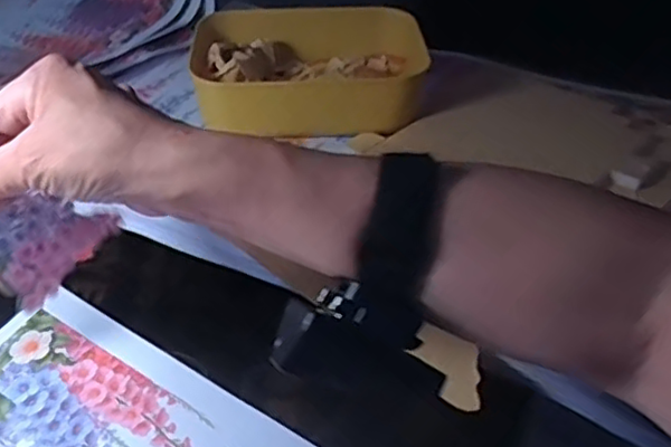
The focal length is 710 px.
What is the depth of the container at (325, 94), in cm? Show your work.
Endpoints: (189, 65), (430, 65)
Physical span ≈ 20.3 cm
Span in pixels = 430 - 189 = 241 px
Distance = focal length · physical span / span in pixels = 710 · 20.3 / 241 = 59.8 cm
